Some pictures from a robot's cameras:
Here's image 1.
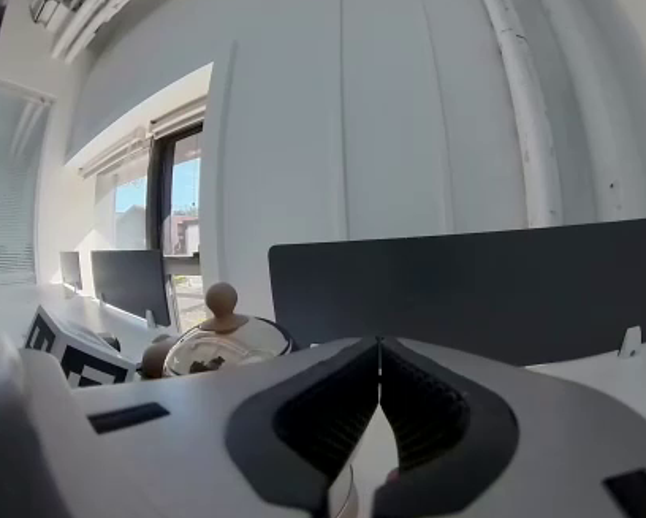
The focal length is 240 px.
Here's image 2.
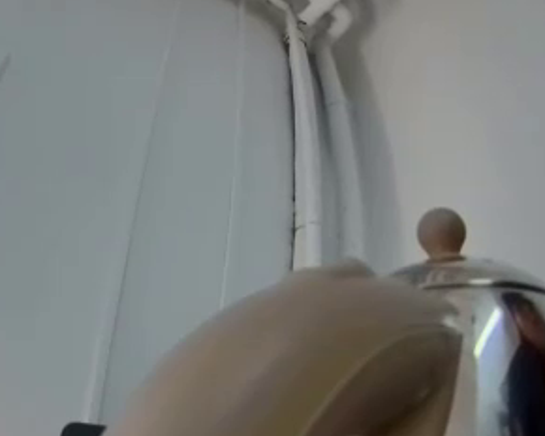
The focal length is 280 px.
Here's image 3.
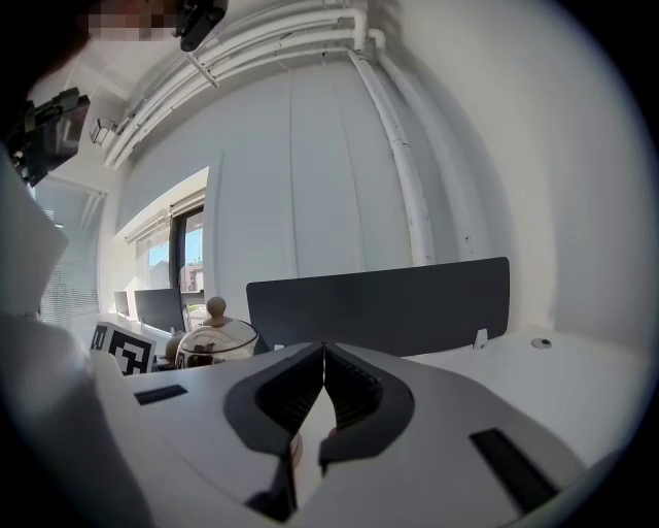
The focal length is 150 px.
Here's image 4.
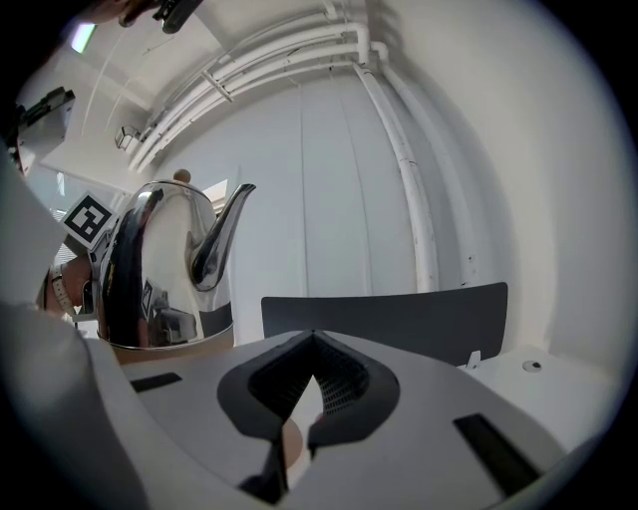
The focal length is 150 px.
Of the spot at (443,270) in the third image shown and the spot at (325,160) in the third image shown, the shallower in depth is the spot at (443,270) in the third image shown.
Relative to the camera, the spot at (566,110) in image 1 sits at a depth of 36.0cm.
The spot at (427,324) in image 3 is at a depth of 34.6cm.
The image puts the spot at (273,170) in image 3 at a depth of 70.6cm.
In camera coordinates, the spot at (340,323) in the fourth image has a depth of 40.4cm.
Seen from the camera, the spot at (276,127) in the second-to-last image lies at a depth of 71.6cm.
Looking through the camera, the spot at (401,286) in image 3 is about 36.0cm away.
